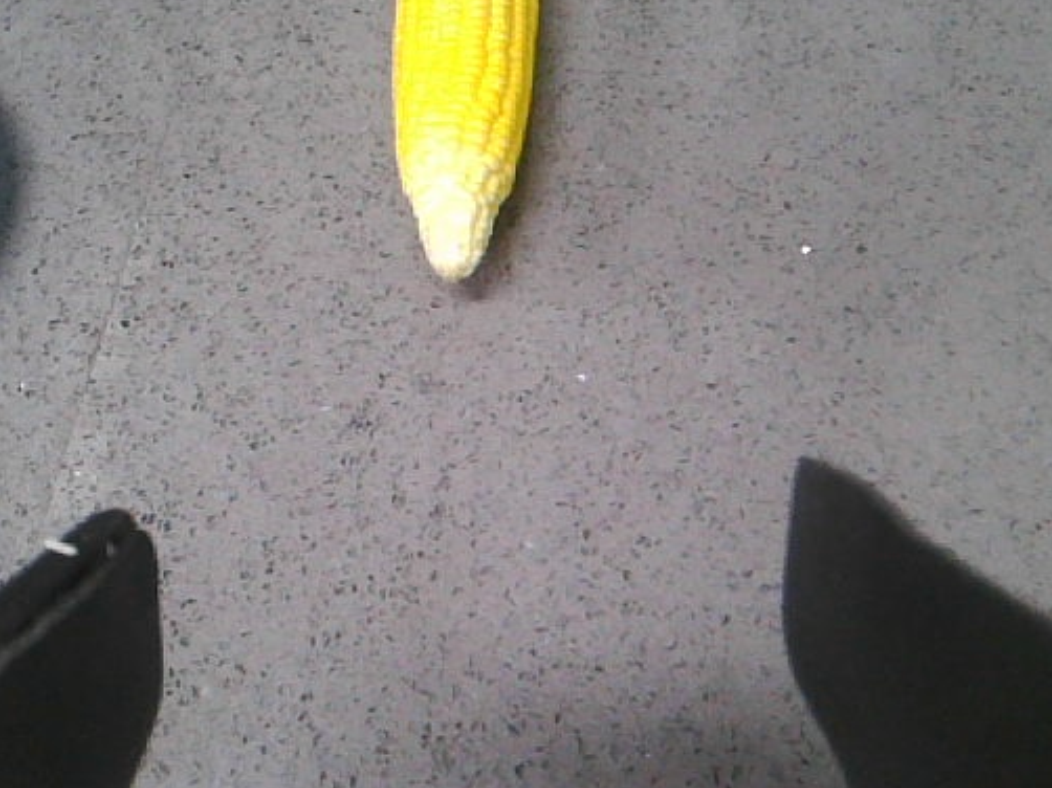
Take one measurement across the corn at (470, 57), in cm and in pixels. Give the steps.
True size ≈ 4.5 cm
Edges: (395, 53), (533, 61)
Size in the image = √((533 - 395)² + (61 - 53)²) = 138 px
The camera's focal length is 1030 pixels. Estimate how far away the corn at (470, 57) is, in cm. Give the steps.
Distance from the camera = focal length · true size / size in the image = 1030 · 4.5 / 138 = 33.6 cm
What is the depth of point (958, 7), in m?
0.394
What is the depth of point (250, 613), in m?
0.273
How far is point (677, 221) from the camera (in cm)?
34.1
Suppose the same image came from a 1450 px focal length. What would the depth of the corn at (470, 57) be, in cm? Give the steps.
Distance from the camera = focal length · true size / size in the image = 1450 · 4.5 / 138 = 47.3 cm
